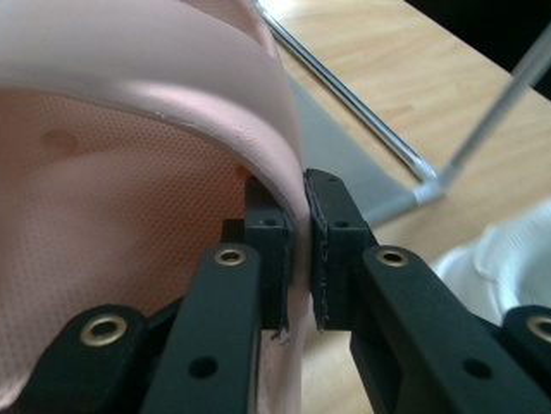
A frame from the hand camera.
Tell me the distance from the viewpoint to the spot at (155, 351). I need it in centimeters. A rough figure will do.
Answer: 6 centimeters
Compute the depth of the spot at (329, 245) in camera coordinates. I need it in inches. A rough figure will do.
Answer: 3 inches
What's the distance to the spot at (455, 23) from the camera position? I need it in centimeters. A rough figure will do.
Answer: 55 centimeters
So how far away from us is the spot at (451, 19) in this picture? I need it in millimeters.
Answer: 544 millimeters
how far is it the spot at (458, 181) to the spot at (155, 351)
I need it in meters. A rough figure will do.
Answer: 0.26 meters
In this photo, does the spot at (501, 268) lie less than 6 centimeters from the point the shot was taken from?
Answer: no
